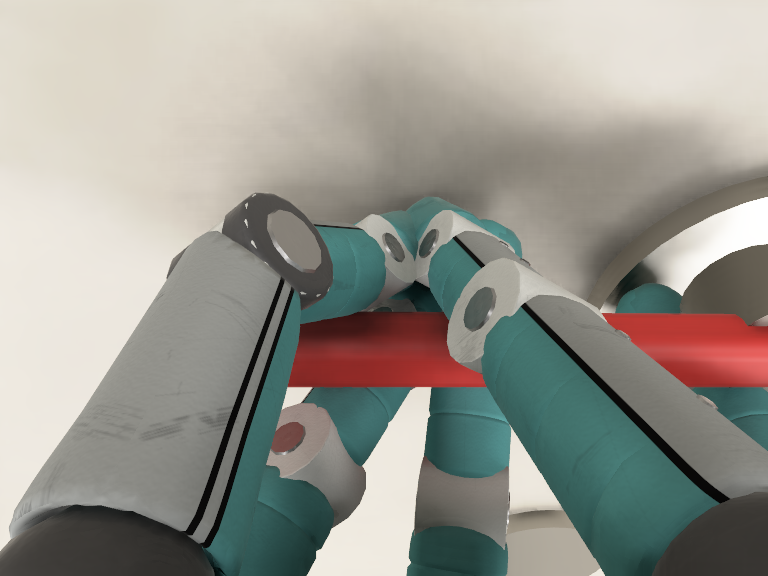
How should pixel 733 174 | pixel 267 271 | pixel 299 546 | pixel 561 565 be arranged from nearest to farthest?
pixel 267 271 < pixel 299 546 < pixel 733 174 < pixel 561 565

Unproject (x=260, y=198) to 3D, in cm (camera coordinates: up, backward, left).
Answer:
(1.3, -8.0, 1.8)

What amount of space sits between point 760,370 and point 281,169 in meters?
0.111

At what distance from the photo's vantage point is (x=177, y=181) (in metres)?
0.138

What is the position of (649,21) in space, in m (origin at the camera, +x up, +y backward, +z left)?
(0.055, -0.117, -0.055)

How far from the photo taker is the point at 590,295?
0.547 feet

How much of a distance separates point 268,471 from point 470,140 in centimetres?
8.5

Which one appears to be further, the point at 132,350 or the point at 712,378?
the point at 712,378

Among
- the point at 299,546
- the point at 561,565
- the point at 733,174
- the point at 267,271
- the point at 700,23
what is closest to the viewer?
the point at 267,271

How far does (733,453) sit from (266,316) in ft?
0.159

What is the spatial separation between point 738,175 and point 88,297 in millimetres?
177

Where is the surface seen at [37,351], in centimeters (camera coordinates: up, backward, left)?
(-2.0, -17.5, 10.7)

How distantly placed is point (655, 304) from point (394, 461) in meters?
0.121

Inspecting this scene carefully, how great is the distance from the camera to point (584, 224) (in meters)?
0.150

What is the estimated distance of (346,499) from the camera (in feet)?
0.351

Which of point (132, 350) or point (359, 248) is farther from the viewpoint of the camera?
point (359, 248)

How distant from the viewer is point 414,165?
0.137 m

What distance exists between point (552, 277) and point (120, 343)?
0.431 ft

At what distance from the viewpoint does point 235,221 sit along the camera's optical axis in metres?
0.076

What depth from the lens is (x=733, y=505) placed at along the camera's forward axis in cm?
4.3

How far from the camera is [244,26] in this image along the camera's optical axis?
0.377ft

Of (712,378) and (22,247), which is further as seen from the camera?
(22,247)

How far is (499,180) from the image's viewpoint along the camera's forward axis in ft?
0.461
